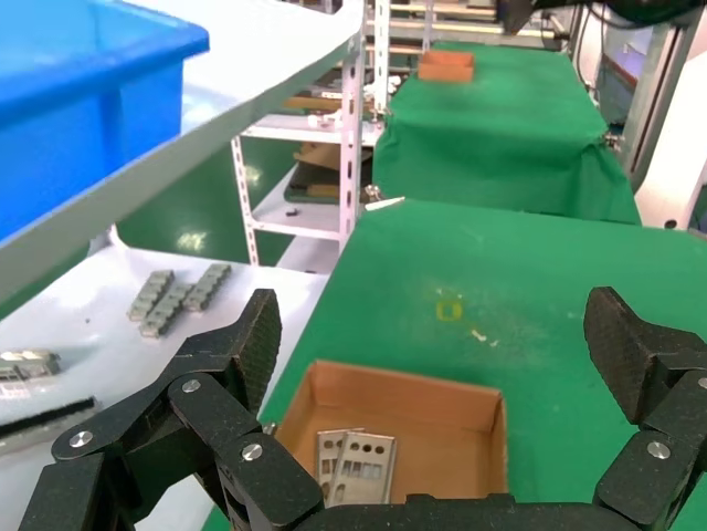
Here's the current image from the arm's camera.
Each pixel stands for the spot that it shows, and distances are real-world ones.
Going straight from point x=210, y=217 to point x=663, y=210 covers 79.2 inches.
distance from point x=423, y=144 to point x=243, y=340 is roughly 46.7 inches
The distance between the camera and point x=229, y=431 comes out to 3.7 inches.
The distance between the camera and point x=210, y=217 comes out to 95.5 inches.
Along the camera's viewing axis, point x=196, y=279 is 32.9 inches out.
Point x=63, y=190 has a depth from the camera of 8.5 inches.
In this image, the depth of point x=243, y=340 is roughly 5.1 inches.
